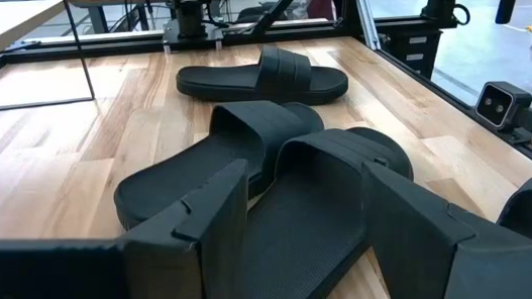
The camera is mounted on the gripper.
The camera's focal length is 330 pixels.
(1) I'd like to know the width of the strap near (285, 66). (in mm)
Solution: 74
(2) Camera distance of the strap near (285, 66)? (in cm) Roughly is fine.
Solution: 48
